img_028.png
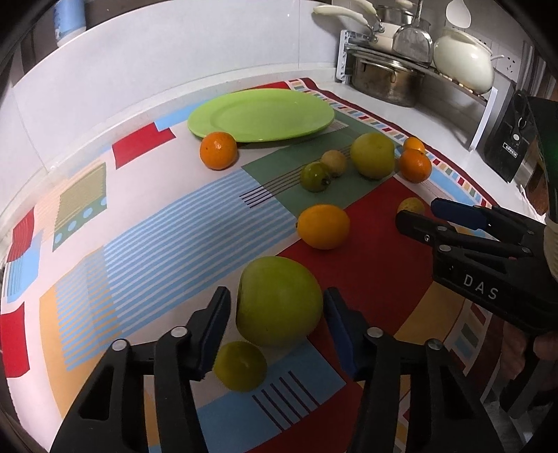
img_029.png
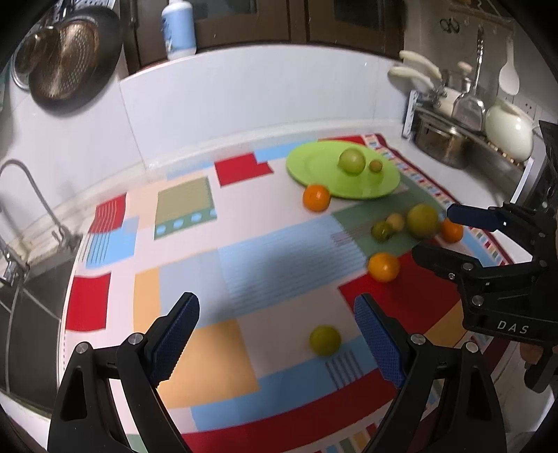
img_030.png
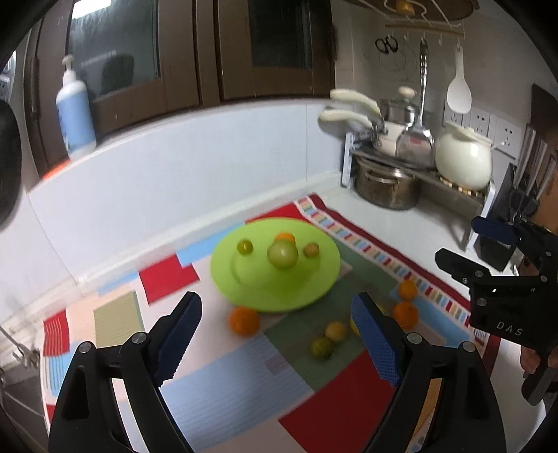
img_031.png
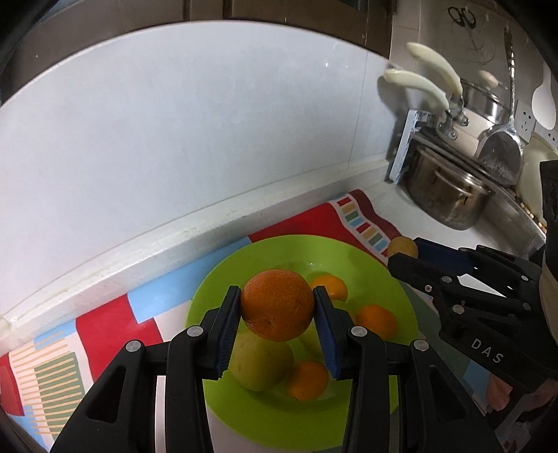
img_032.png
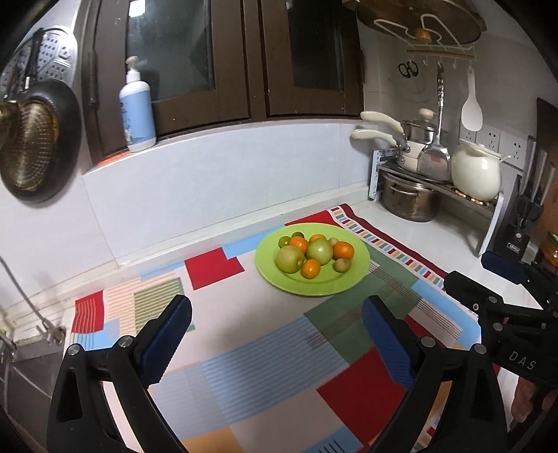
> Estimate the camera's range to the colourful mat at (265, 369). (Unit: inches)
9.4
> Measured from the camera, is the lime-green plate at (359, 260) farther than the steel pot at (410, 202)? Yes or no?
no
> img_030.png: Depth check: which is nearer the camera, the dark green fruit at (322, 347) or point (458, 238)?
dark green fruit at (322, 347)
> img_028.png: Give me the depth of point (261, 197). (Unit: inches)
7.6
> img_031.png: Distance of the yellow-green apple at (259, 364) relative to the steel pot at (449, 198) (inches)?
14.9
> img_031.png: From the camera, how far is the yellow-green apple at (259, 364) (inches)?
4.9
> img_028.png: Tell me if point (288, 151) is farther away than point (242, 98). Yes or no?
no
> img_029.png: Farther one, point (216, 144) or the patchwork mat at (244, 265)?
point (216, 144)
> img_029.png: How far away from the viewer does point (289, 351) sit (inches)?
7.2
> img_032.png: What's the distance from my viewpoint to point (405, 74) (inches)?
16.6
